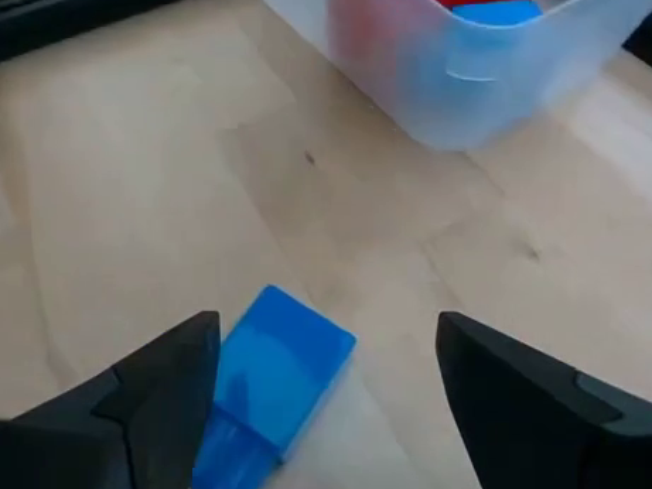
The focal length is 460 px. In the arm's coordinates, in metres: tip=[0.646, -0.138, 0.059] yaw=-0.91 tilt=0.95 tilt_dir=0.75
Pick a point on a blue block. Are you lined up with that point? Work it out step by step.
Blue block: at (287, 348)
Spot straight below the gripper: (332, 363)
Offset right in the image ≈ -0.013 m
Offset up in the image ≈ 0.003 m
Image right, in the arm's axes = (cos(yaw), sin(yaw)) = (cos(-0.91), sin(-0.91)) = (0.614, -0.790)
Image up, in the arm's axes = (-sin(yaw), cos(yaw)) = (0.790, 0.614)
Move = offset right × image right + offset up × image up = -0.013 × (0.614, -0.790) + 0.003 × (0.790, 0.614) = (-0.006, 0.012) m
Goal = tip + move = (0.646, -0.138) + (-0.006, 0.012) = (0.640, -0.126) m
Length of the move = √((-0.006)² + 0.012²) = 0.013 m
Lined up (within 0.02 m)? 0.013 < 0.02, so yes
